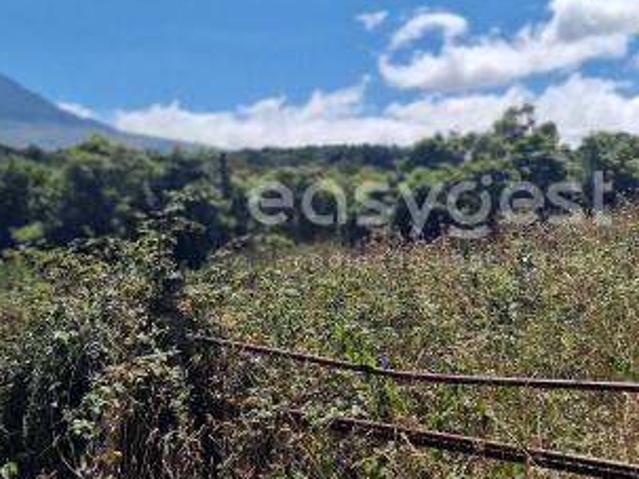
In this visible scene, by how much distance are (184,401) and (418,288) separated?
1894 millimetres

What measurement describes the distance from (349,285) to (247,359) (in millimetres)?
1480

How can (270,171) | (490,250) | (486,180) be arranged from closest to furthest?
(490,250) → (486,180) → (270,171)

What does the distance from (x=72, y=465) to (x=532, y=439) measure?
8.18 ft

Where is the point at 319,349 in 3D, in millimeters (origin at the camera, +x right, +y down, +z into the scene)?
(14, 583, 4018)

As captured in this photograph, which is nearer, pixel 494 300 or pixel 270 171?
pixel 494 300

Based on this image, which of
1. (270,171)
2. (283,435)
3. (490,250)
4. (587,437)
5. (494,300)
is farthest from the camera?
(270,171)

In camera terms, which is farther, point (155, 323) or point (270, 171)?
point (270, 171)

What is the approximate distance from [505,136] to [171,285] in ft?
90.5

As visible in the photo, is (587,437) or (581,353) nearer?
(587,437)

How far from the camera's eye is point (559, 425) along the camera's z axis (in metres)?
2.94

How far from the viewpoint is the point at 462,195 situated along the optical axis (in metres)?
21.0

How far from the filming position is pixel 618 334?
4.12 metres

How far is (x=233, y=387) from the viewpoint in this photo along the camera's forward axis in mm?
3823

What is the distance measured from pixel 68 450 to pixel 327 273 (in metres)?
2.39

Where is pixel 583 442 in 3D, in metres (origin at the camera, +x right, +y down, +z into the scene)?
(1.01, 0.78, 2.75)

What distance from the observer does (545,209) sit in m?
9.75

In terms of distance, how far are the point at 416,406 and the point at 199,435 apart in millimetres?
1066

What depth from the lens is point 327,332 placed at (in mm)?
4133

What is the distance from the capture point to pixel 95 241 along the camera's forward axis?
5.41 meters

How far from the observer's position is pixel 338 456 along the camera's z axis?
316 cm

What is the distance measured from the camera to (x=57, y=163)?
3354 cm

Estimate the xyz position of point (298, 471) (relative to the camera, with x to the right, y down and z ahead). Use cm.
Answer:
(-7, 97, 317)
